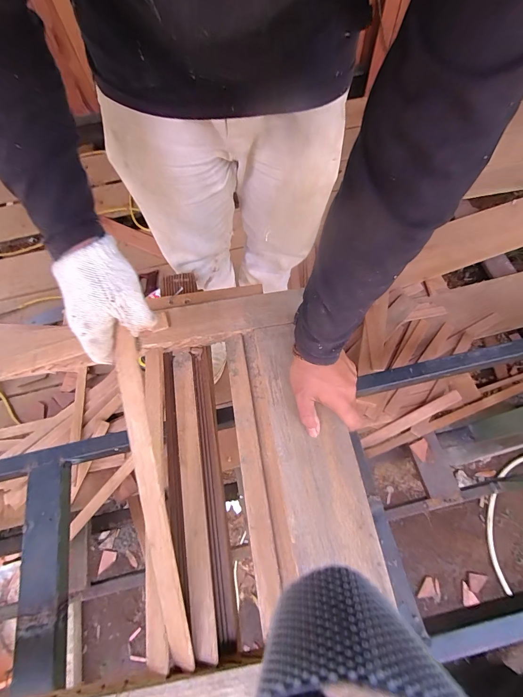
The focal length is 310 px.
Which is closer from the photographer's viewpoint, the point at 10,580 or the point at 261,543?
the point at 261,543

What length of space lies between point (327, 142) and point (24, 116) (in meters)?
0.37

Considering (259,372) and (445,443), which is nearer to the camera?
(259,372)

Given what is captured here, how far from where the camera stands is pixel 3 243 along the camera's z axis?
1255 mm

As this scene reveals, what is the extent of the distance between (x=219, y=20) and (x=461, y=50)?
0.13m

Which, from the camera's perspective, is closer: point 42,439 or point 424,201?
point 424,201

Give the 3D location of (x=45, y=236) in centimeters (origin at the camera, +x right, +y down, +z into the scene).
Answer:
(-20.6, -10.7, 29.6)

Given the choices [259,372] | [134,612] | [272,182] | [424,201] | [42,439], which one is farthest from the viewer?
[134,612]

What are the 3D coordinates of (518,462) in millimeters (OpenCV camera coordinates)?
(1244, 552, 1500)

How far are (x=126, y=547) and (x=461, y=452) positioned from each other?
159.2 centimetres

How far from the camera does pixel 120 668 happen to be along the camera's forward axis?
1.21 metres

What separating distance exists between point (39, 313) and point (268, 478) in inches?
41.55

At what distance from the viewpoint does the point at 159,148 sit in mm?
429

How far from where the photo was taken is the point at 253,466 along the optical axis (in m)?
0.41

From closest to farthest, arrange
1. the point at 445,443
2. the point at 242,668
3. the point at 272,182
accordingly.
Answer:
the point at 242,668
the point at 272,182
the point at 445,443

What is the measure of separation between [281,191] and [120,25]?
0.28 meters

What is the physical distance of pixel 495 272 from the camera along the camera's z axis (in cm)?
112.0

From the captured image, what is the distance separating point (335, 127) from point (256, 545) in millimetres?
581

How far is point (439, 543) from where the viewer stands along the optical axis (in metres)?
1.42

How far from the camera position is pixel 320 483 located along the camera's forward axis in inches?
15.20

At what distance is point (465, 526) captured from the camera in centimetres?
135.8

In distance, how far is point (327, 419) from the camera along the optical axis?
0.42 metres

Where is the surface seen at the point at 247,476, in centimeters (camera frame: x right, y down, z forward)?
(-1.8, 16.8, 40.7)
